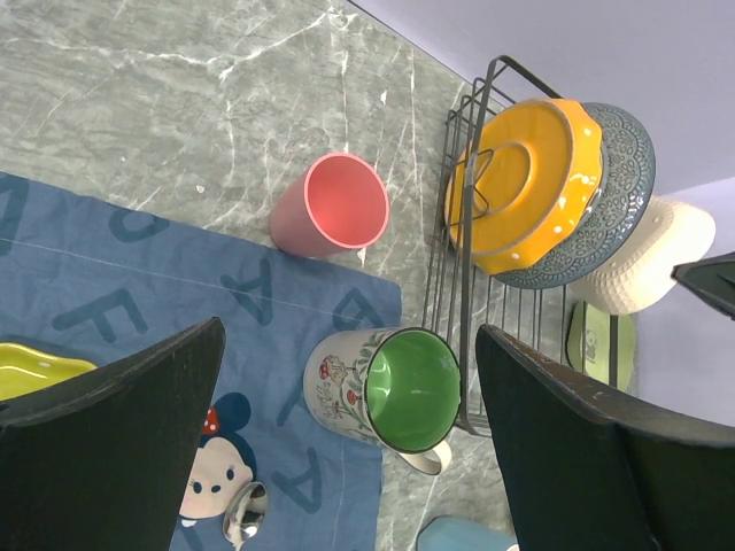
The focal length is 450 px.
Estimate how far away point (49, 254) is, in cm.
32.5
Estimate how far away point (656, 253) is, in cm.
44.7
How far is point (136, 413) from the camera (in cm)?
9.5
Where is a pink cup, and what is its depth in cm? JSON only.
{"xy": [333, 211], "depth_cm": 42.1}
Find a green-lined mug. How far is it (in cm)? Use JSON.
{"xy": [381, 387], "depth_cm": 45.5}
